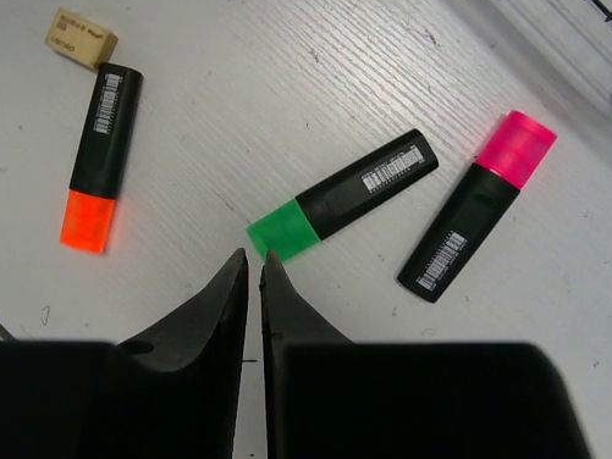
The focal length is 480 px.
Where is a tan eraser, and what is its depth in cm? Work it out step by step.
Pixel: (82, 36)
Endpoints: (50, 25), (110, 55)
Apparent size = sqrt((110 - 50)^2 + (55 - 25)^2) = 67 px
True size: about 3.6 cm
Distance from the camera = focal length * true size / apparent size = 480 * 3.6 / 67 = 25.8 cm
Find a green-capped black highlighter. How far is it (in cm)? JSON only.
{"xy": [348, 197], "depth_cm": 24.8}
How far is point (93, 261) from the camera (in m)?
0.284
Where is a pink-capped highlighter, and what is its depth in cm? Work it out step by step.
Pixel: (479, 206)
Endpoints: (415, 293), (535, 119)
Apparent size = sqrt((535 - 415)^2 + (293 - 119)^2) = 211 px
True size: about 10.5 cm
Distance from the camera = focal length * true size / apparent size = 480 * 10.5 / 211 = 23.9 cm
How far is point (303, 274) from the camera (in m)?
0.268
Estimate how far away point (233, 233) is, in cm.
27.1
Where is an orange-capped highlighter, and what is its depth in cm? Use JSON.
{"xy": [98, 158], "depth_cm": 26.2}
